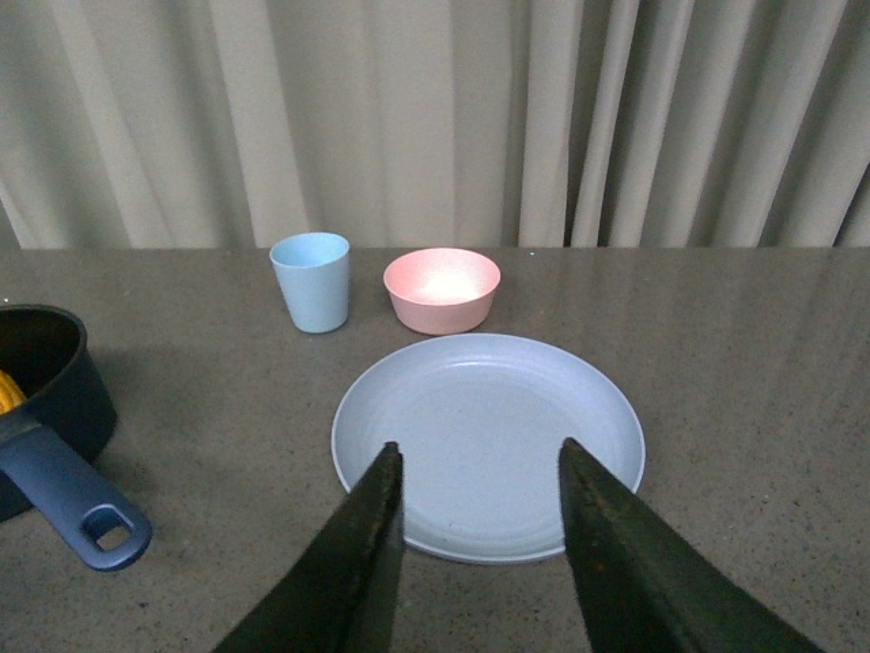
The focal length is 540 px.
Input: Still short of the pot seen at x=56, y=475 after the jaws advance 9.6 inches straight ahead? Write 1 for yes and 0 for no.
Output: 0
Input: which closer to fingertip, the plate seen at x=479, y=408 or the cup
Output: The plate is the nearer one.
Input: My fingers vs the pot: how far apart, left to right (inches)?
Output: Best guess: 8.2 inches left.
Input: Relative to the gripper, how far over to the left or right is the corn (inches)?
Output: Approximately 13.1 inches left.
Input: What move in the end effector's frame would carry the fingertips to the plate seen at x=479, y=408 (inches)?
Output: It's 1.0 inches right, 8.1 inches down and 10.9 inches forward.
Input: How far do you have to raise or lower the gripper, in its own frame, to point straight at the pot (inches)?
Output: Around 5.4 inches down, I think.
